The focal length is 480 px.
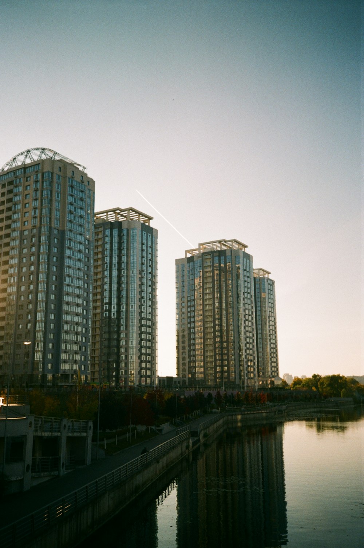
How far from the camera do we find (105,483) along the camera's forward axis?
33.5 m

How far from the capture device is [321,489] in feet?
156

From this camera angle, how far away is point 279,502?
138ft

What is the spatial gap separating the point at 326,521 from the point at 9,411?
1035 inches

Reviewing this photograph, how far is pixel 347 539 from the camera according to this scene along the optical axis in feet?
106

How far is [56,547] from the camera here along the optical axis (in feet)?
80.7

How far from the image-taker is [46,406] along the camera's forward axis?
215 feet

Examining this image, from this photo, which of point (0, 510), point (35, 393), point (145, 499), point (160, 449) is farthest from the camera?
point (35, 393)

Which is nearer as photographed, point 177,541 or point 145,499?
point 177,541

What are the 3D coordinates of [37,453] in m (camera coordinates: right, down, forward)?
(-11.83, 14.73, 39.28)

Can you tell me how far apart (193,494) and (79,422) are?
42.1 feet

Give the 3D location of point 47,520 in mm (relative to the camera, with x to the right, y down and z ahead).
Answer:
(-6863, 12655, 24516)

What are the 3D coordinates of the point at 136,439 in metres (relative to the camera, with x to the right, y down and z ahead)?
(-6.14, 22.50, 64.88)

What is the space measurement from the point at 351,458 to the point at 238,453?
52.3 feet

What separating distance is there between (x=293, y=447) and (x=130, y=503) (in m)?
46.6

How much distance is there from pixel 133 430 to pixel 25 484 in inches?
1512

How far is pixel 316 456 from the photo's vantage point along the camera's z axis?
69.1 m

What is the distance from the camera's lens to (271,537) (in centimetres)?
3278

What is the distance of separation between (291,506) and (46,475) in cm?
2069

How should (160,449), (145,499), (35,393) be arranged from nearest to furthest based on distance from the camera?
(145,499)
(160,449)
(35,393)

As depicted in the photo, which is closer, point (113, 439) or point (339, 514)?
point (339, 514)

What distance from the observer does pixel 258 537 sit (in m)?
32.7
